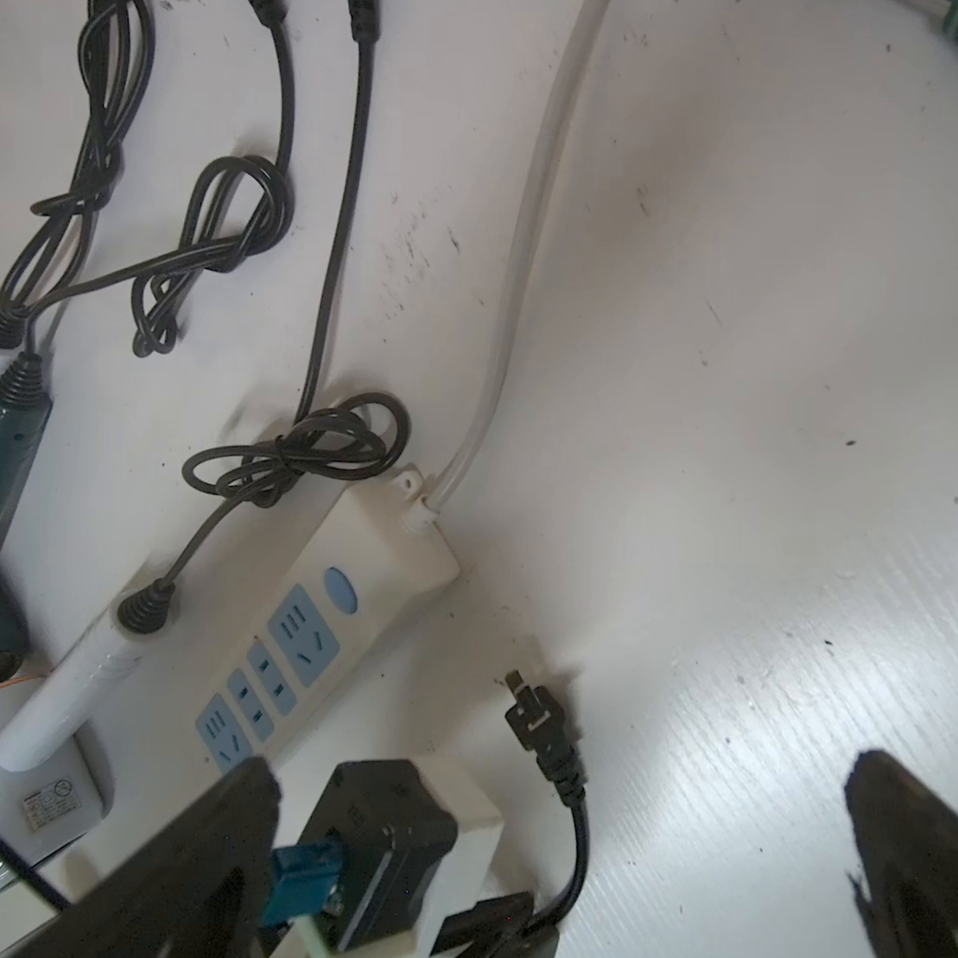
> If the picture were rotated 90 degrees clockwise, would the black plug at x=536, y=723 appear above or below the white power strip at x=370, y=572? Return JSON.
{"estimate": "below"}
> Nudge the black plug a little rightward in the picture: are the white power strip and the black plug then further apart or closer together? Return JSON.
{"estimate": "further apart"}
